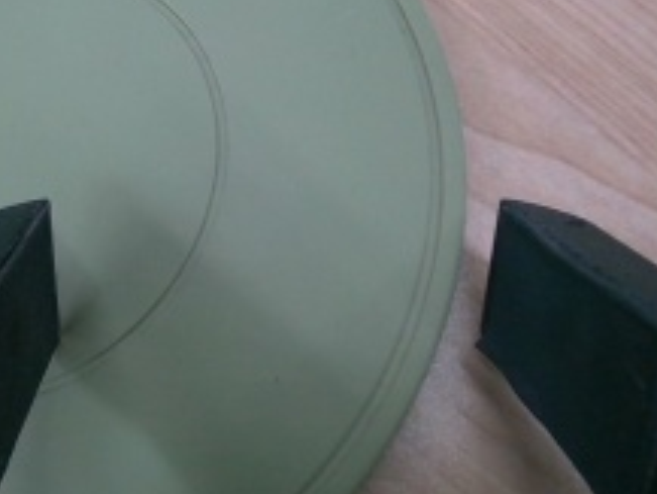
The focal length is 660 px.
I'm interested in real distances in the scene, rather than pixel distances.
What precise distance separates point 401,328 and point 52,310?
5.5cm

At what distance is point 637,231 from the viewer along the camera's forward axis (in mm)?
122

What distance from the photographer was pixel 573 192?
0.406 feet

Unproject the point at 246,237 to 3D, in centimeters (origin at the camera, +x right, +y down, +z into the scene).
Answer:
(-1.4, -0.2, 11.3)

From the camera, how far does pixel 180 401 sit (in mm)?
107

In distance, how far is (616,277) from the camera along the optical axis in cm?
7.6

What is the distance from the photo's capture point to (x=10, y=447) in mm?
73

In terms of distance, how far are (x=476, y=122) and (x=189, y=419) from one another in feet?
0.243

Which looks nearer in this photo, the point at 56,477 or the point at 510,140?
the point at 56,477

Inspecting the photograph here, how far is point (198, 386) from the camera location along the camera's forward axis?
0.107 metres

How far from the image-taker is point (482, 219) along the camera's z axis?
12.3cm

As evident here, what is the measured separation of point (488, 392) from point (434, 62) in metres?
0.058

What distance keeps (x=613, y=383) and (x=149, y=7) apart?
9.8 cm

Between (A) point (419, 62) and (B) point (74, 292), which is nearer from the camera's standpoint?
(B) point (74, 292)

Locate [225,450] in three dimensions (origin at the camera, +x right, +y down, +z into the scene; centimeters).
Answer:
(-1.7, 3.2, 10.6)

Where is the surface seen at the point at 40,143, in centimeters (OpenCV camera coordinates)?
(-4.6, -1.6, 9.9)

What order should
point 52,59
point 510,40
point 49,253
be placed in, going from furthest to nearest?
point 510,40 → point 52,59 → point 49,253

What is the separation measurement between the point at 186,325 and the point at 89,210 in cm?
2.6

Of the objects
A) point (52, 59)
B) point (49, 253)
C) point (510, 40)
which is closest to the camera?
point (49, 253)

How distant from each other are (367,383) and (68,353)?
47mm

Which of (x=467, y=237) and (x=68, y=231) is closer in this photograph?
(x=68, y=231)

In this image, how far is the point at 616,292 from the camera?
75 mm

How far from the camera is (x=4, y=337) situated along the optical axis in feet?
0.230
